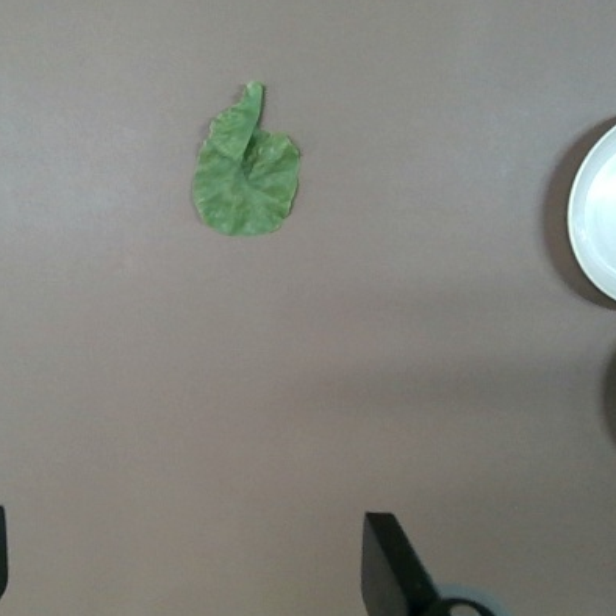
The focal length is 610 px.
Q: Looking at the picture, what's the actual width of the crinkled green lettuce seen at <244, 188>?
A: 0.098 metres wide.
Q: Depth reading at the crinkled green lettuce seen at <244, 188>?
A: I'd say 0.606 metres.
